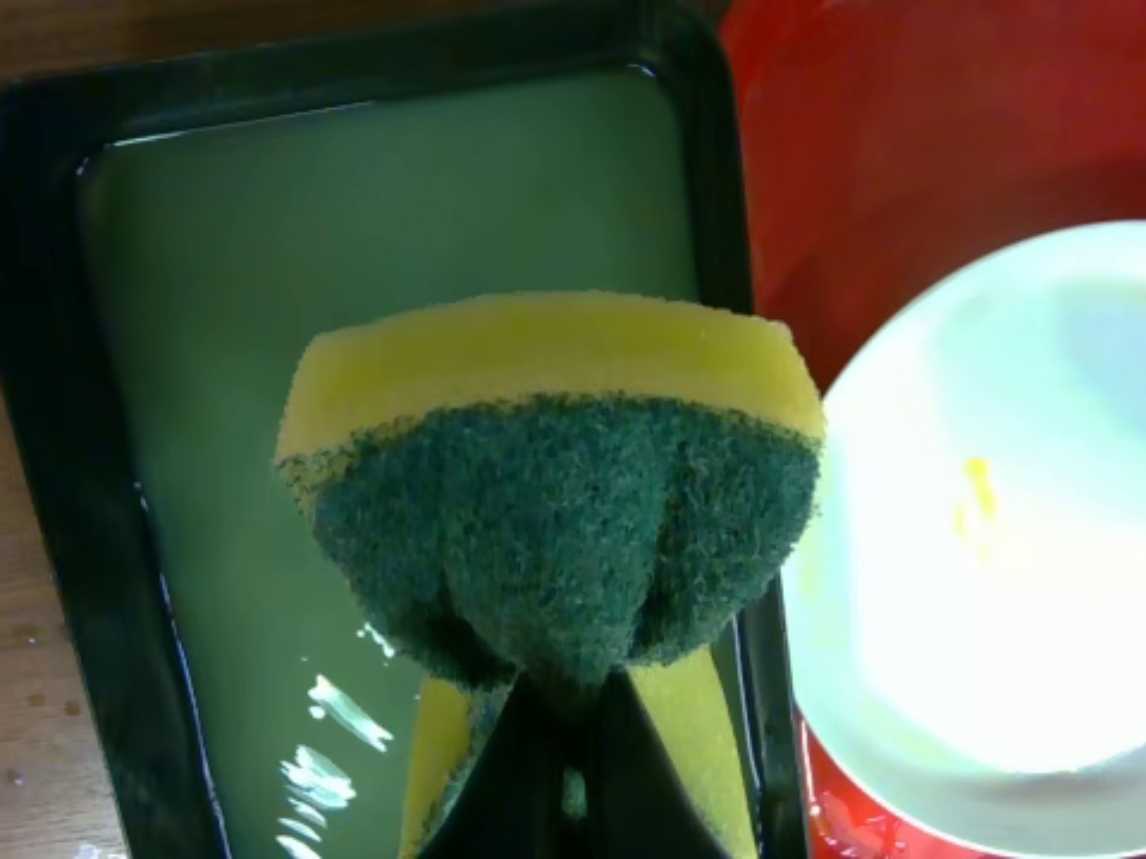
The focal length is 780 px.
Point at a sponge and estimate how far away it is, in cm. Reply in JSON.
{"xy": [550, 445], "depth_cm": 7.1}
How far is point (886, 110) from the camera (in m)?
0.215
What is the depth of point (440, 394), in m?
0.072
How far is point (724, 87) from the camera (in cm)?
17.9
